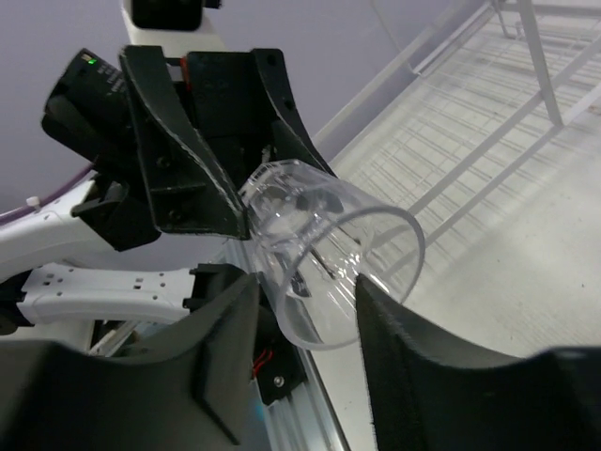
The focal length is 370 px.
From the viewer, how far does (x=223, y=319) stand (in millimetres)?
96

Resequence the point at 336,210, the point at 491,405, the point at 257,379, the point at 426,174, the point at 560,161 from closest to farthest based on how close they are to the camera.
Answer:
1. the point at 491,405
2. the point at 336,210
3. the point at 560,161
4. the point at 257,379
5. the point at 426,174

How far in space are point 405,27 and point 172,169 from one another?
24.05 inches

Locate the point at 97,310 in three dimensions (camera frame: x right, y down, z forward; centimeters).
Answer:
(-24.8, 9.3, 43.1)

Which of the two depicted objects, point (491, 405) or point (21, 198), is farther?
point (21, 198)

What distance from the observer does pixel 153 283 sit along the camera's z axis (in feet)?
1.486

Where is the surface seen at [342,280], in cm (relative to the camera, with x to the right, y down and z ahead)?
(1.6, 2.3, 17.0)

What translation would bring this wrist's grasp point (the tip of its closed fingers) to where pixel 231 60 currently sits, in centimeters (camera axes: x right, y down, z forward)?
(-4.6, -12.5, 8.0)

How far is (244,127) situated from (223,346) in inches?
6.59

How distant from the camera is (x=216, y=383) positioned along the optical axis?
0.087 metres

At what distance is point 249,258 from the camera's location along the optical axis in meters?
0.695

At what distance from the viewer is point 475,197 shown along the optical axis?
0.399 meters

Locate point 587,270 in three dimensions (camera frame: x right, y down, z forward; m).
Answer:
(0.260, 0.036, 0.339)

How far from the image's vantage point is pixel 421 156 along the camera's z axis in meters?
0.565

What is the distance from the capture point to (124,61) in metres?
0.186

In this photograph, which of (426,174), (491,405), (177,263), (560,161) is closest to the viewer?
(491,405)

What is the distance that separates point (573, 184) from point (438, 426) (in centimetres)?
43.1

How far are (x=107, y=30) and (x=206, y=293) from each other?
403 mm

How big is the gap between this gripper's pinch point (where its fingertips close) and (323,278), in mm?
22

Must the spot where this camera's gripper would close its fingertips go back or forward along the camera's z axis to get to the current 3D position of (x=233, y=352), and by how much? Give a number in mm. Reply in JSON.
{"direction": "back", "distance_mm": 45}

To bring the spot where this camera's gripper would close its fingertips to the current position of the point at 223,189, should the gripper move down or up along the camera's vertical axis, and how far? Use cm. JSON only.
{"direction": "up", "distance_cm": 3.7}

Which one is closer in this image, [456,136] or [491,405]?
[491,405]

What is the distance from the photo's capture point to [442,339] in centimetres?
8.2

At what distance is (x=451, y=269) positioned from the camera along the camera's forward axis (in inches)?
16.84

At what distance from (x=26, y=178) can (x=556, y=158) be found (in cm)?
76.5

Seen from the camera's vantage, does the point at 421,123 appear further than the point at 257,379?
Yes
